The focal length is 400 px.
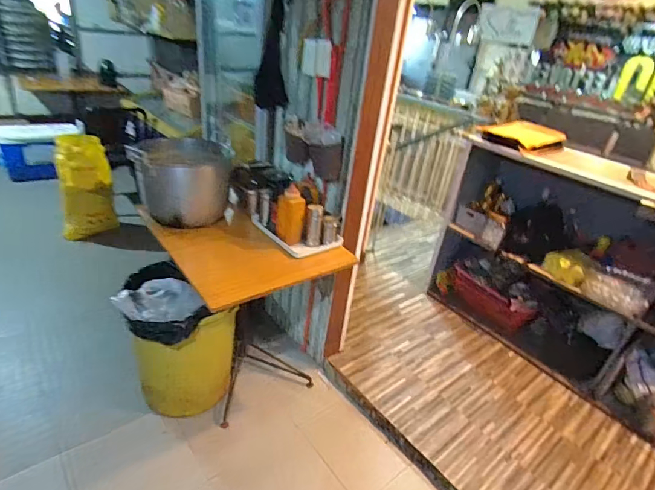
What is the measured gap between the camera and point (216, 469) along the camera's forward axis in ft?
4.876

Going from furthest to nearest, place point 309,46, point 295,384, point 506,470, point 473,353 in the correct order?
1. point 473,353
2. point 295,384
3. point 506,470
4. point 309,46

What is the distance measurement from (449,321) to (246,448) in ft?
4.238

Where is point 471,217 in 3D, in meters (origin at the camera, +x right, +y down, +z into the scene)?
(0.776, -0.149, 2.162)

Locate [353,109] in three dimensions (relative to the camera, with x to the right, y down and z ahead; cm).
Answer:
(8.8, -46.6, 137.3)

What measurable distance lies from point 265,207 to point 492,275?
4.565 ft

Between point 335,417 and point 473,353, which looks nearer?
point 335,417

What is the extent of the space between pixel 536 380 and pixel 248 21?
2.261 m

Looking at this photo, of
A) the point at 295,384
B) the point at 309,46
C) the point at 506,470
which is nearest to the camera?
the point at 309,46

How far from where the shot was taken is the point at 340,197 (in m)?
1.532

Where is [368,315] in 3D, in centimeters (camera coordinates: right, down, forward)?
(22.3, 38.4, 218.2)

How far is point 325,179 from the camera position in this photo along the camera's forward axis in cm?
154.8

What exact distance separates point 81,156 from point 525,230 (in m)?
2.443

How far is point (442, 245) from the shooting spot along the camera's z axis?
7.713ft

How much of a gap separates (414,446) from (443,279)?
1059 millimetres

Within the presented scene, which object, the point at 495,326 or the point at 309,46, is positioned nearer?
the point at 309,46

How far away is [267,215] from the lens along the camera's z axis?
157.8 cm

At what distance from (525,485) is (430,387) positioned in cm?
50.7

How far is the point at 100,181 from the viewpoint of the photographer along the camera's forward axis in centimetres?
252.2

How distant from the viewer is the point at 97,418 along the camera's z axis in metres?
1.619

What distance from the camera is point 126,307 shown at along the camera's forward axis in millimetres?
1332

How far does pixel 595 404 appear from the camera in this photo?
1941 millimetres

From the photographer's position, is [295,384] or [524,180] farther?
[524,180]
